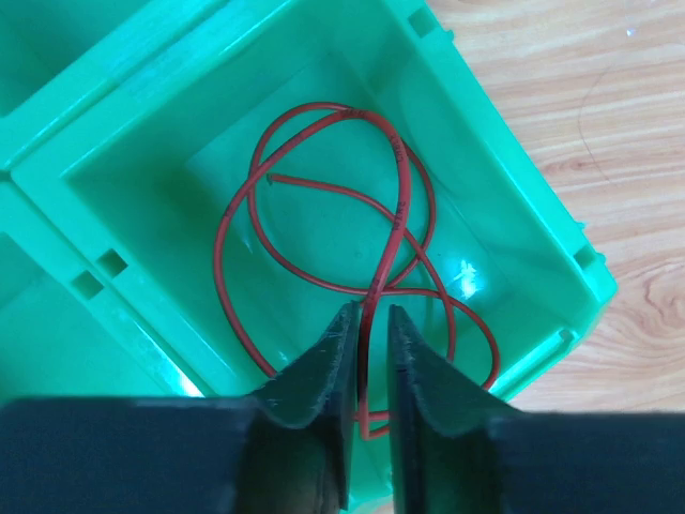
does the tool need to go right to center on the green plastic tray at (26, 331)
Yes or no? No.
